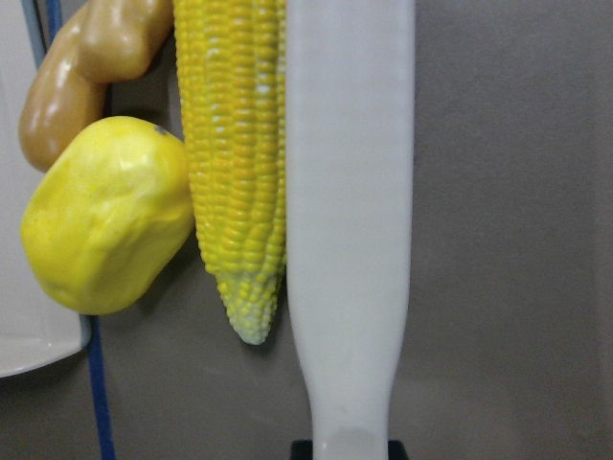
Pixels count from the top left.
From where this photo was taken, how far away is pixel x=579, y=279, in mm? That's 174 mm.
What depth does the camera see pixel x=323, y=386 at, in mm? About 118 mm from the camera.
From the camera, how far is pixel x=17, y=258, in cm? Roughly 25.3 cm.
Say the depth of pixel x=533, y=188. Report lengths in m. It's about 0.176 m away.
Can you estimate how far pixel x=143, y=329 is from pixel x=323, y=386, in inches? Just about 5.8 in.
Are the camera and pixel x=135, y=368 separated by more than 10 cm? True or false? True.
